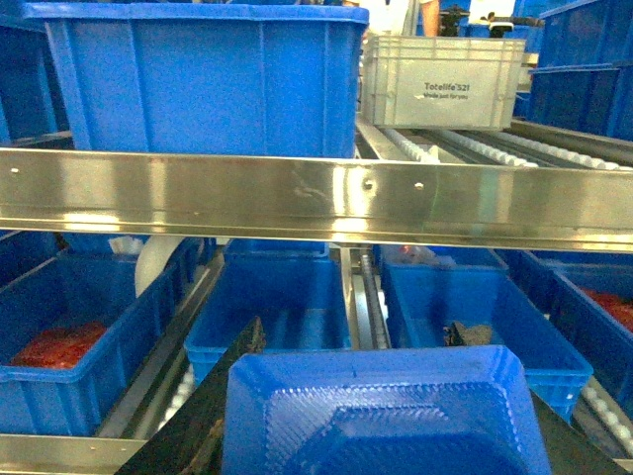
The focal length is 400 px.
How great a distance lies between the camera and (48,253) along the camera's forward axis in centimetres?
136.1

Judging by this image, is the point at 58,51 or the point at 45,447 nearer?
the point at 58,51

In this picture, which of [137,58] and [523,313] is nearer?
[137,58]

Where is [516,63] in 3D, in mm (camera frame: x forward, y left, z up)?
(999, -481, 463)

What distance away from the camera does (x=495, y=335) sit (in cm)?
108.6

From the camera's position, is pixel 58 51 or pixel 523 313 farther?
pixel 523 313

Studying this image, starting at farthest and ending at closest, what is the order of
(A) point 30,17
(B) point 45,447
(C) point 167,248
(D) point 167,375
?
1. (C) point 167,248
2. (D) point 167,375
3. (B) point 45,447
4. (A) point 30,17

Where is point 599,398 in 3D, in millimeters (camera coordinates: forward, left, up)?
(898, -619, -341)

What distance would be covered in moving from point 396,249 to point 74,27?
3.345 ft

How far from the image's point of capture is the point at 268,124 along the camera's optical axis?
1.436 feet

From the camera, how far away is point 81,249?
1.153 m

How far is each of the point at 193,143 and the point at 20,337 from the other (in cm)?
84.7

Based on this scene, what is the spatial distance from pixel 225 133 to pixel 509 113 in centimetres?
90.1

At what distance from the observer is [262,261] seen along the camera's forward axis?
1137mm

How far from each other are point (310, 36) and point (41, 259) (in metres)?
1.350

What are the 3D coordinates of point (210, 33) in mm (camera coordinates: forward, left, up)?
(398, 115, 215)

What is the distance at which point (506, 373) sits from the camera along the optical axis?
0.204 ft

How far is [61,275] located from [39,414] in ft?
1.671

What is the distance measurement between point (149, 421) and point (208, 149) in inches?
23.85

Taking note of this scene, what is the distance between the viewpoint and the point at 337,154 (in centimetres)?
45.6

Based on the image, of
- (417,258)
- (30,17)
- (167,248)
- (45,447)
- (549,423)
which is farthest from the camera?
(417,258)

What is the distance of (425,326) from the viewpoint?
1135 millimetres

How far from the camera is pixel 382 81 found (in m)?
1.032
